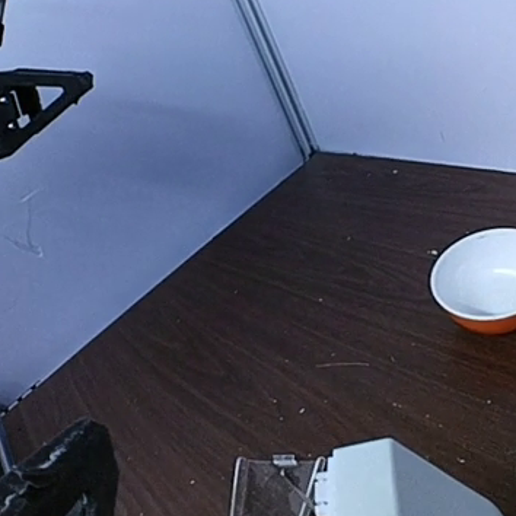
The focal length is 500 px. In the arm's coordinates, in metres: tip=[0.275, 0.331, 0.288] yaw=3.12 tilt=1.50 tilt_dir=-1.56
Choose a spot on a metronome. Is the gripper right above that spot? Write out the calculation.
Metronome: pixel (405, 506)
Where the gripper would land: below the picture
Offset right in the picture ≈ 0.000 m
Offset up in the picture ≈ 0.025 m
Picture right, in the arm's axes = (cos(yaw), sin(yaw)) = (cos(3.12), sin(3.12)) = (-1.000, 0.022)
Picture up, in the arm's axes = (-sin(yaw), cos(yaw)) = (-0.022, -1.000)
Move = offset right × picture right + offset up × picture up = 0.000 × (-1.000, 0.022) + 0.025 × (-0.022, -1.000) = (-0.001, -0.025) m
Goal = tip + move = (0.275, 0.331) + (-0.001, -0.025) = (0.274, 0.306) m
Distance to move = √((-0.001)² + (-0.025)²) = 0.025 m
Lined up (within 0.02 m)? 0.025 ≥ 0.02, so no
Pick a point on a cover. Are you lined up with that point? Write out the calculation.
Cover: pixel (270, 506)
Where the gripper would land: below the picture
Offset right in the picture ≈ -0.144 m
Offset up in the picture ≈ 0.132 m
Picture right, in the arm's axes = (cos(yaw), sin(yaw)) = (cos(3.12), sin(3.12)) = (-1.000, 0.022)
Picture up, in the arm's axes = (-sin(yaw), cos(yaw)) = (-0.022, -1.000)
Move = offset right × picture right + offset up × picture up = -0.144 × (-1.000, 0.022) + 0.132 × (-0.022, -1.000) = (0.141, -0.135) m
Goal = tip + move = (0.275, 0.331) + (0.141, -0.135) = (0.416, 0.196) m
Distance to move = √(0.141² + (-0.135)²) = 0.195 m
Lined up (within 0.02 m)? 0.195 ≥ 0.02, so no
